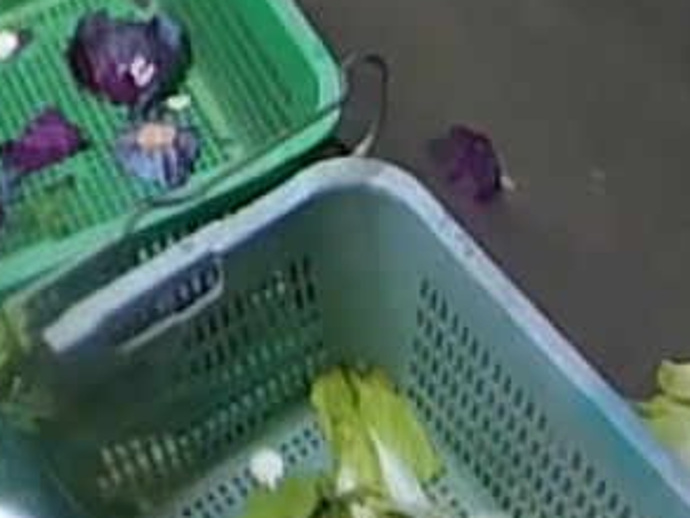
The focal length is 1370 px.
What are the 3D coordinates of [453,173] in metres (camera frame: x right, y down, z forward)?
(0.151, -0.120, 1.931)

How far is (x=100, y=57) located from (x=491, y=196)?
1.941ft

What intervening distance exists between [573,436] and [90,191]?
0.675 meters

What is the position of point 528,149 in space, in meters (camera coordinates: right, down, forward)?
(0.246, -0.147, 1.863)

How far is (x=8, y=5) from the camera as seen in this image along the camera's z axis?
1.693m

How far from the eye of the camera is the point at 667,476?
945mm

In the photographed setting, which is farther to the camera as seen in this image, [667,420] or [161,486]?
[667,420]

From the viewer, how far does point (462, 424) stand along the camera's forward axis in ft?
3.948

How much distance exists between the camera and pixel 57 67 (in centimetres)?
161.2

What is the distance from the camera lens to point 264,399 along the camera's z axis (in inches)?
49.87

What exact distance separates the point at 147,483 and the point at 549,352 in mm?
413

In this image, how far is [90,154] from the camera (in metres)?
1.535

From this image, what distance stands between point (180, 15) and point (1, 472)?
1034 mm

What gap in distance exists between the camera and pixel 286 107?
1.293 meters

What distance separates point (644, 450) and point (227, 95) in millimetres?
735

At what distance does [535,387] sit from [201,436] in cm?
34.2

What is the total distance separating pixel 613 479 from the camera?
1.013m

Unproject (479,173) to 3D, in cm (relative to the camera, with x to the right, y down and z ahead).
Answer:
(18.5, -11.8, 191.0)

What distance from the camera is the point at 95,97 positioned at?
158.6 centimetres
